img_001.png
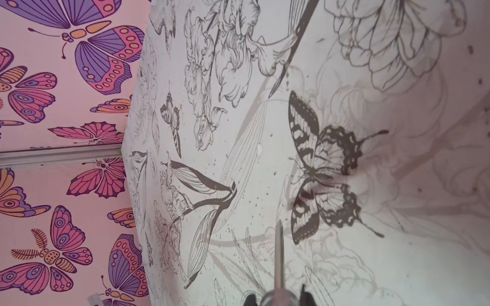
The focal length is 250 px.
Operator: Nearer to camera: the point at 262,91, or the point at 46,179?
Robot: The point at 262,91 sits closer.
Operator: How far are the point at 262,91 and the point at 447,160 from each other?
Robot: I get 12.0 centimetres.
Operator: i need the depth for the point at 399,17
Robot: Maybe 9.4 centimetres.
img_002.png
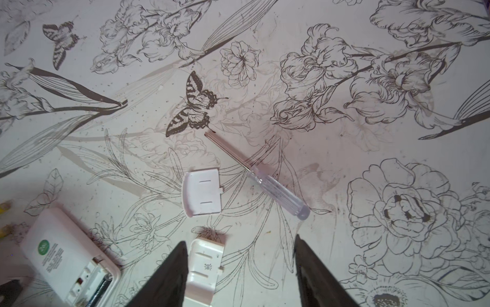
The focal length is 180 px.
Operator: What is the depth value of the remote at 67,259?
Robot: Its depth is about 19.7 centimetres.
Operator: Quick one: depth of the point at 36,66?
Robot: Close to 27.5 centimetres.
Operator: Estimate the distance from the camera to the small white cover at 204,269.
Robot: The depth is 19.5 centimetres.
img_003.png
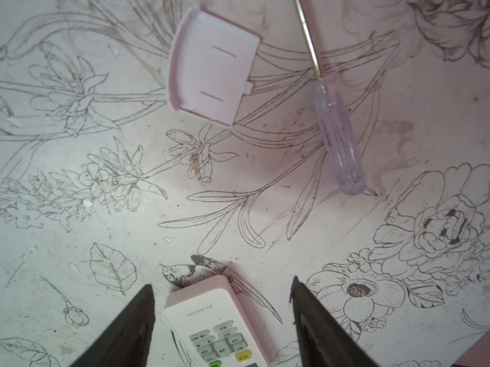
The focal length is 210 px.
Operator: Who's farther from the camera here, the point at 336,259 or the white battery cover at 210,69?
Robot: The point at 336,259 is further away.
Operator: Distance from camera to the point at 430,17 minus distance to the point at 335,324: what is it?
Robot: Roughly 5.4 centimetres farther from the camera.
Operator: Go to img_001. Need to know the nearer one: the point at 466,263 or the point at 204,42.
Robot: the point at 466,263
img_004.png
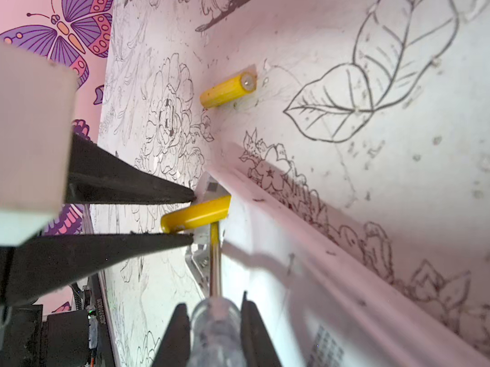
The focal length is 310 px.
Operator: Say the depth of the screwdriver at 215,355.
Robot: The screwdriver at 215,355 sits about 7.6 centimetres away.
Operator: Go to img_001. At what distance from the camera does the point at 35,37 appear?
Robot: The camera is 44.6 centimetres from the point at 35,37.
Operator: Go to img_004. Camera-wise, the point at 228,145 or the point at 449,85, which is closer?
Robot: The point at 449,85, I think.
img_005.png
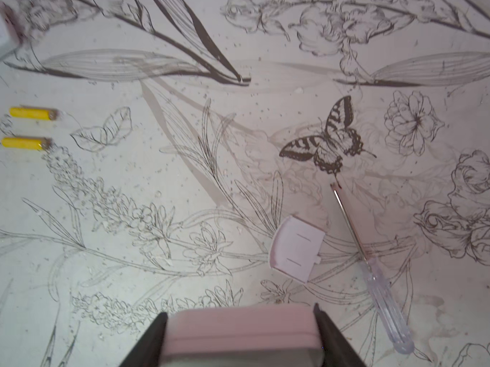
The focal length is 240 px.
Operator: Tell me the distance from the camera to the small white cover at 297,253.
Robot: 22.4 centimetres or so.
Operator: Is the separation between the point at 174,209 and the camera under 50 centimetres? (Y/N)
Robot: Y
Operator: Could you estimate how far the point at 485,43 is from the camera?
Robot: The depth is 25.8 centimetres.
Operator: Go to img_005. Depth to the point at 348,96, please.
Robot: It's 25.2 centimetres away.
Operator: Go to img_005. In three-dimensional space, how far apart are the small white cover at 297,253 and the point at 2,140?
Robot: That's roughly 31.3 centimetres.
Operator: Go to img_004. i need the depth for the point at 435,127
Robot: Somewhere near 8.4 centimetres.
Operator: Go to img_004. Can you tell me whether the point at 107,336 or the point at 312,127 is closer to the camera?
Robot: The point at 312,127, I think.
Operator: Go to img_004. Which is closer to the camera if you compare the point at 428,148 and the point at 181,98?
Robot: Looks like the point at 428,148.
